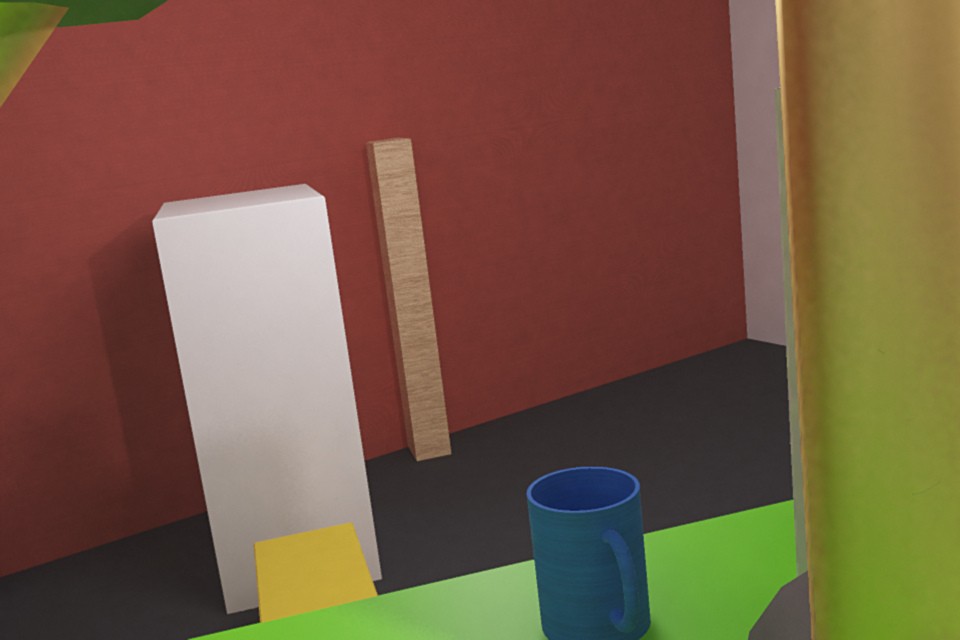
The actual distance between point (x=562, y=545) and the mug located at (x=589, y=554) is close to 0.02 metres.
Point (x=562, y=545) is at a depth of 0.72 metres.
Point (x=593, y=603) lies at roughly 0.72 metres from the camera.
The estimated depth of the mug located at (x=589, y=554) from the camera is 0.71 metres.
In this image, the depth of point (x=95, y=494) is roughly 3.35 metres.
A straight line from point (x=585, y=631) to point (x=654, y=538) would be 0.19 metres long.
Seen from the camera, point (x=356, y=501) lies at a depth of 2.84 metres.
